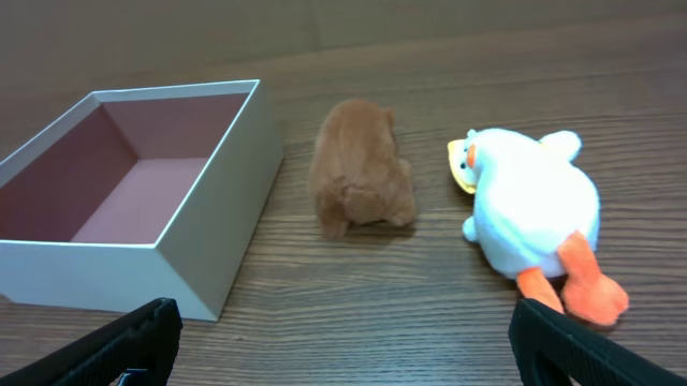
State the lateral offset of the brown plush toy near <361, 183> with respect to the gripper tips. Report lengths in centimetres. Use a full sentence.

Compared with the fingertips, the brown plush toy near <361, 183> sits off to the side by 1.4 cm to the right.

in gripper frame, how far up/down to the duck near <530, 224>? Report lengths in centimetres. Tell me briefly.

Move the gripper 3.3 cm down.

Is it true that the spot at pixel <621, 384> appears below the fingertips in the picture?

Yes.

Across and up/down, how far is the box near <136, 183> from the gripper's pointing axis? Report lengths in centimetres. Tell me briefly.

You'd move 23.0 cm to the left and 8.2 cm down.

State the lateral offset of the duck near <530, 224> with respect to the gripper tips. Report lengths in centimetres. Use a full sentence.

Compared with the fingertips, the duck near <530, 224> sits off to the side by 11.4 cm to the right.

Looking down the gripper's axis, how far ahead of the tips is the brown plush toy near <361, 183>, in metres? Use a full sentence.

Moving straight along its axis, the tool tip reaches the level of the brown plush toy near <361, 183> after 0.164 m.

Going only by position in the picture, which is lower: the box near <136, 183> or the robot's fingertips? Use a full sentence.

In the picture, the robot's fingertips appear lower than the box near <136, 183>.

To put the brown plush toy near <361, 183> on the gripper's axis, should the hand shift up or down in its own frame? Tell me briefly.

Shift down.

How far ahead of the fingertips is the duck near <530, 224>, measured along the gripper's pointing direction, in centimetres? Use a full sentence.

Moving straight along its axis, the tool tip reaches the level of the duck near <530, 224> after 11.0 cm.

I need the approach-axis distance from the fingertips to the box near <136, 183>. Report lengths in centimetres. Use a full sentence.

The fingertips would draw even with the box near <136, 183> after a forward move of 28.3 cm.

